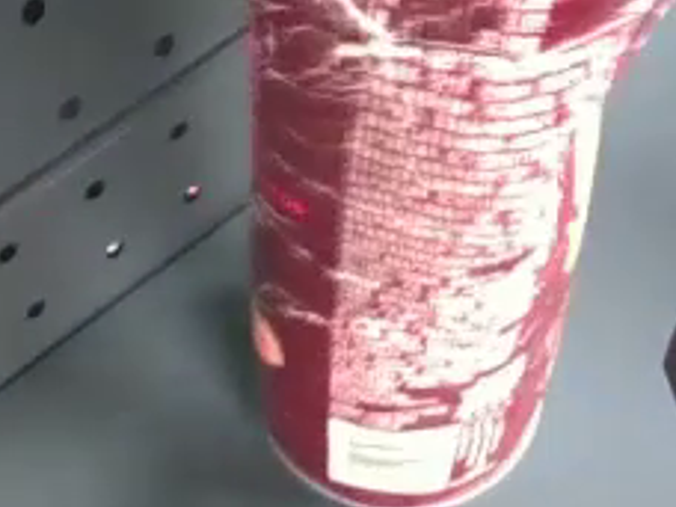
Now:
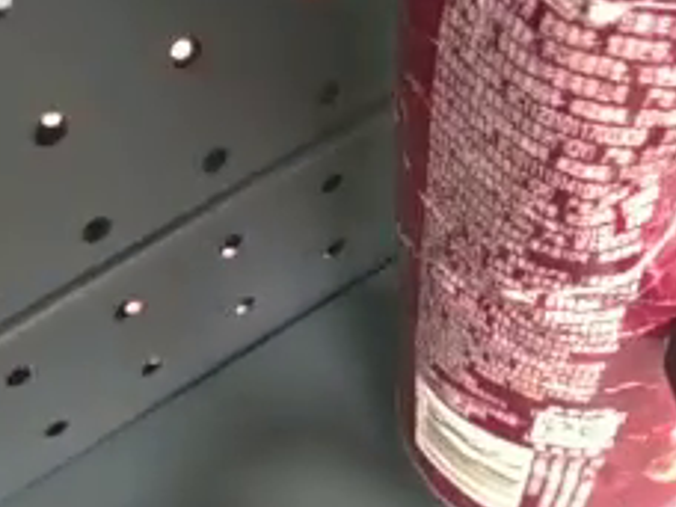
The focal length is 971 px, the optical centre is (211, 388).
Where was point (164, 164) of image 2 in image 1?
[26, 115]
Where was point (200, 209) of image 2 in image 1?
[64, 155]
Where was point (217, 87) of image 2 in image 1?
[66, 43]
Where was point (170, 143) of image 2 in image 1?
[29, 95]
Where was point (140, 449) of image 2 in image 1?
[35, 387]
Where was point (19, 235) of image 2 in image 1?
out of view
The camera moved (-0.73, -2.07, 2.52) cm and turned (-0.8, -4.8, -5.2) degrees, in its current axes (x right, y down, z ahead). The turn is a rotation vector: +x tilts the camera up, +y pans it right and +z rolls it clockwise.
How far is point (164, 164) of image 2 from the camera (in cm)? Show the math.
In image 1: (26, 115)
Lens distortion: small
Corrected for the turn = (26, 115) rotated by (0.8, 4.8, 5.2) degrees = (134, 92)
Disparity in y = 92 - 164 = -72 px
Pixels from centre = 92 - 388 = -296 px
Depth = (focal length * move down - pixels from centre * move ahead) / disparity = (971 * (-2.07) - (-296) * 2.52) / (-72) = (-2009.97 - (-745.92)) / (-72) = -1264.05 / (-72) = 17.6 cm
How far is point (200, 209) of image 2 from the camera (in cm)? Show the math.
In image 1: (64, 155)
Lens distortion: small
Corrected for the turn = (64, 155) rotated by (0.8, 4.8, 5.2) degrees = (168, 134)
Disparity in y = 134 - 209 = -75 px
Pixels from centre = 134 - 388 = -254 px
Depth = (focal length * move down - pixels from centre * move ahead) / disparity = (971 * (-2.07) - (-254) * 2.52) / (-75) = (-2009.97 - (-640.08)) / (-75) = -1369.89 / (-75) = 18.3 cm
